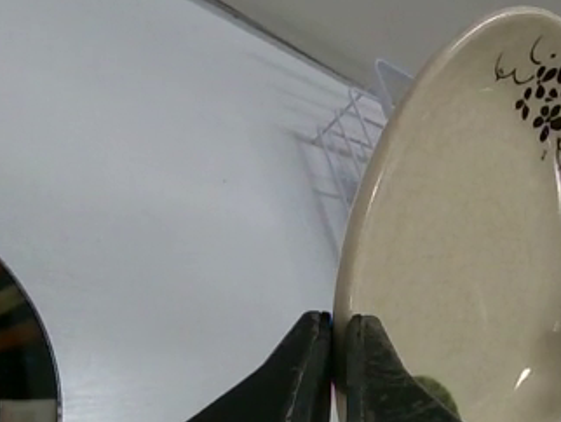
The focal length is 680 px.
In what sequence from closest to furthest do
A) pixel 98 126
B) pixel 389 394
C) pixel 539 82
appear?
pixel 389 394, pixel 539 82, pixel 98 126

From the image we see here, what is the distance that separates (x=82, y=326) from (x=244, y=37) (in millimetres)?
422

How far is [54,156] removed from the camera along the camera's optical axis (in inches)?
18.65

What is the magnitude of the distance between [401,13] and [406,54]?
0.276 feet

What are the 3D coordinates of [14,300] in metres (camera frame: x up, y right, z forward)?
(-0.047, -0.137, 0.372)

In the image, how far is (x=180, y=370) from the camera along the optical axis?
453 millimetres

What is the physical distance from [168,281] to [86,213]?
7.1cm

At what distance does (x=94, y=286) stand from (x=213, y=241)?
4.81 inches

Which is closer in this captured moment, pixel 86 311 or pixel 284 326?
pixel 86 311

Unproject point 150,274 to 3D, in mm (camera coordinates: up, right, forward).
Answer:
(-44, -87, 478)

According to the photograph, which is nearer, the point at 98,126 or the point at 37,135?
the point at 37,135

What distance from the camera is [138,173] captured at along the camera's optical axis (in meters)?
0.522

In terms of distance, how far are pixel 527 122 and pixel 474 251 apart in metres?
0.043

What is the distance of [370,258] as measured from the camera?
162 millimetres

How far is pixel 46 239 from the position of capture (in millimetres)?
434

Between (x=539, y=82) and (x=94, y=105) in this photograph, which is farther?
(x=94, y=105)

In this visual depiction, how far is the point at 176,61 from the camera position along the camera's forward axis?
2.072 ft

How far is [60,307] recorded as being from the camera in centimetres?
41.5

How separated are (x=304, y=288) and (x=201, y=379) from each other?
0.159m

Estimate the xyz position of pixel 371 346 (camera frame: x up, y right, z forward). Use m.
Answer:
(-0.024, 0.016, 0.117)

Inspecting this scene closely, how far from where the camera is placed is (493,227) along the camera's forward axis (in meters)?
0.204

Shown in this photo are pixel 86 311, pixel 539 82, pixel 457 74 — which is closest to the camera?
pixel 457 74

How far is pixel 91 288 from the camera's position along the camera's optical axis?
43.9 centimetres
